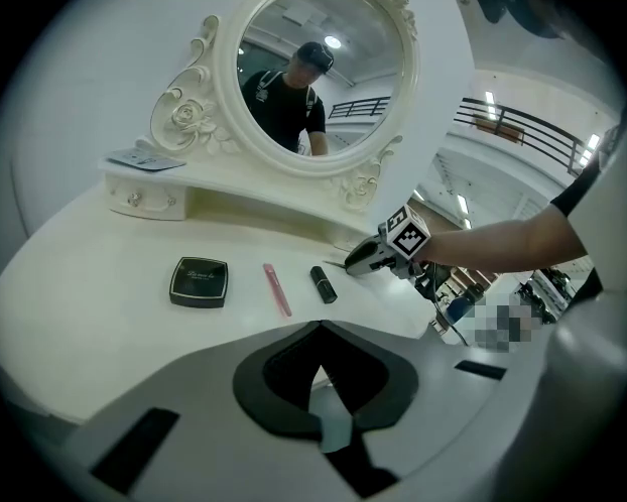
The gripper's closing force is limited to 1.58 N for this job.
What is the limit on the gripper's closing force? The closing force is limited to 1.58 N.
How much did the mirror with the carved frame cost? Can't tell from the photo.
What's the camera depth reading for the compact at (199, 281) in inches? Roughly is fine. 6 in.
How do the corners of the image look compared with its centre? The corners are dark and the view is bent, as with a wide fisheye lens.
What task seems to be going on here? Handling or tidying items on a vanity table.
